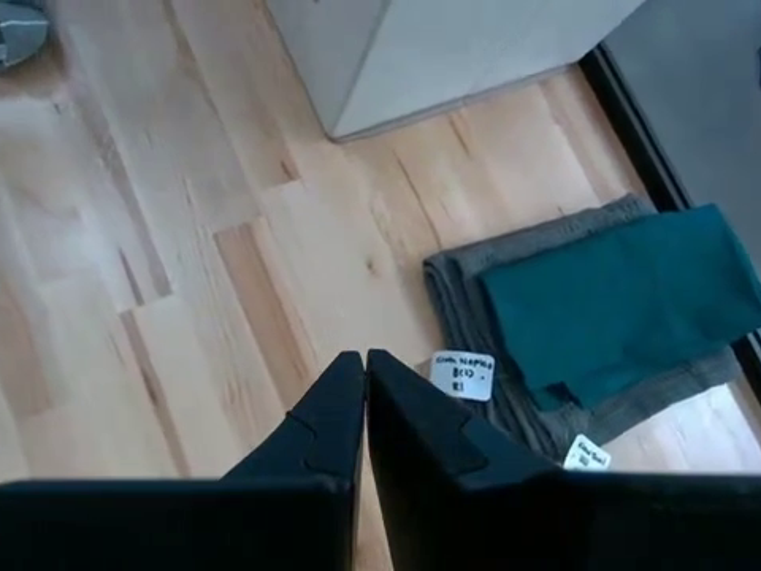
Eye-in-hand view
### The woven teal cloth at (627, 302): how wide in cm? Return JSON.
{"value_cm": 12.1}

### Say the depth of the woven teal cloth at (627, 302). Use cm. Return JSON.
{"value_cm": 41.6}

